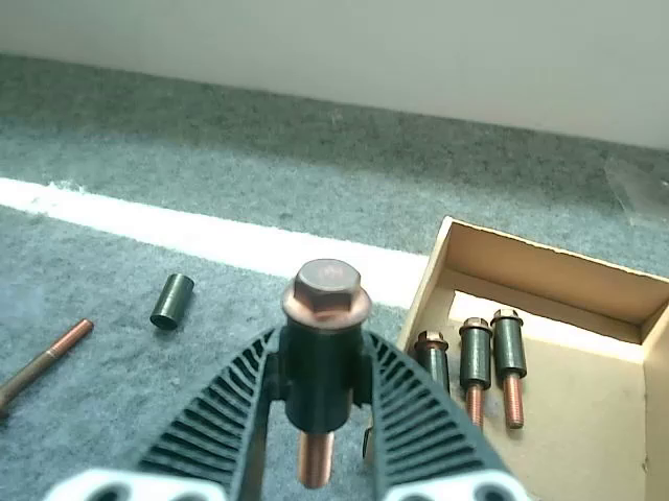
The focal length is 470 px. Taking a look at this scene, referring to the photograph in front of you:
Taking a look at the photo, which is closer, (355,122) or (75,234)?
(75,234)

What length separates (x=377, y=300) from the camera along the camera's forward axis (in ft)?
1.073

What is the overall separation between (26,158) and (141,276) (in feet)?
0.616

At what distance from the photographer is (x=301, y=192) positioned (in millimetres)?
398

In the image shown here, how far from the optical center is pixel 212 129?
0.453 meters

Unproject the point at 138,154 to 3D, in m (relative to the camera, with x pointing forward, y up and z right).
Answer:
(0.423, 0.086, -0.186)

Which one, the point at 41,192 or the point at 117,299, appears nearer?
the point at 117,299

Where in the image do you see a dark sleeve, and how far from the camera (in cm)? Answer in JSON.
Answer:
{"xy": [326, 355], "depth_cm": 11.0}

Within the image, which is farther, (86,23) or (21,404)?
(86,23)

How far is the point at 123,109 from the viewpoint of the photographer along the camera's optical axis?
470 millimetres

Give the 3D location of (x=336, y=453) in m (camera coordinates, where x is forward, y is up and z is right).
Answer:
(0.259, -0.111, -0.006)

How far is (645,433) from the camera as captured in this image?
0.271m

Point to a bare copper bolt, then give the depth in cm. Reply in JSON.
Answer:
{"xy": [43, 361], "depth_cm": 28.1}

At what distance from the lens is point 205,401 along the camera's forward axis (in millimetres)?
94

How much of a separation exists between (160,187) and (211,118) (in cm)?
10.6

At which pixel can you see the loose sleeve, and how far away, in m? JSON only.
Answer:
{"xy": [174, 302], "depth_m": 0.305}

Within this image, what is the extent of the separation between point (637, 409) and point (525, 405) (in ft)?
0.220

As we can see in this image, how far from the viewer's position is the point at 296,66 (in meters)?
0.475

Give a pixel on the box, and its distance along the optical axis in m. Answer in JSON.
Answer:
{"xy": [544, 273], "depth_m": 0.315}

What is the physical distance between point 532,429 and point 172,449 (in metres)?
0.243

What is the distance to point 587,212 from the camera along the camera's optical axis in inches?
15.51
